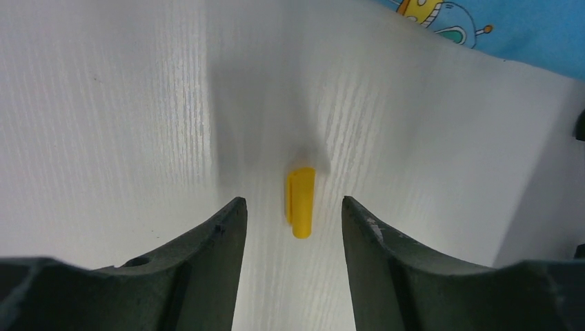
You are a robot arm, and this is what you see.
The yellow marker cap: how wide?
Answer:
I'd say 1.5 centimetres.
